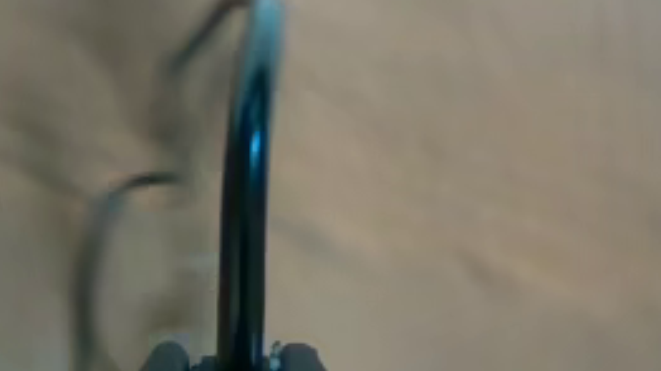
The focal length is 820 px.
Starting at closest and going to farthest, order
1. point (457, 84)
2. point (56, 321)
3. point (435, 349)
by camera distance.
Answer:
point (56, 321), point (435, 349), point (457, 84)

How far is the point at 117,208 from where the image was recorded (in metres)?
0.321

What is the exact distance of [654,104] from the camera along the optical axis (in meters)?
0.454

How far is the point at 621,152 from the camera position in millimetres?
436

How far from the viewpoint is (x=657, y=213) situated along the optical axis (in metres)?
0.438

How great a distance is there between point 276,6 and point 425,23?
0.080m

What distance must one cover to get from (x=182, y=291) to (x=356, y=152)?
0.101 m

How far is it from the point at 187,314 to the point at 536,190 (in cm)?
18.2

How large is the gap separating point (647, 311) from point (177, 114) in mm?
246

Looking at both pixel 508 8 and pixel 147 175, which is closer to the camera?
pixel 147 175

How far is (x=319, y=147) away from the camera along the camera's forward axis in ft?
1.195

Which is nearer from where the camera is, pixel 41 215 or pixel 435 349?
pixel 41 215

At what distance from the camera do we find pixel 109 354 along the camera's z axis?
308 mm

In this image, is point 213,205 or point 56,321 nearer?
point 56,321

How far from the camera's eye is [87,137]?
322 millimetres

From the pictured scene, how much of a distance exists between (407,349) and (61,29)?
198 millimetres

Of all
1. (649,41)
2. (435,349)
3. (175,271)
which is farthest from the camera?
(649,41)

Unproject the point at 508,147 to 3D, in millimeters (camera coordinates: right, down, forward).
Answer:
(84, -19, 408)

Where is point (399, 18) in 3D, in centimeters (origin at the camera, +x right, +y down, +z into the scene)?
(3.3, -8.1, 39.8)

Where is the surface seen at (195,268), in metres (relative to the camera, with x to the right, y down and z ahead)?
(-0.055, 0.033, 0.329)

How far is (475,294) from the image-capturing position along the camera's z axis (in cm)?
38.2

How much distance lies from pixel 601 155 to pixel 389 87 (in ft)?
0.394

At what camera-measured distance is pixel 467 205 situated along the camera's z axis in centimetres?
39.0
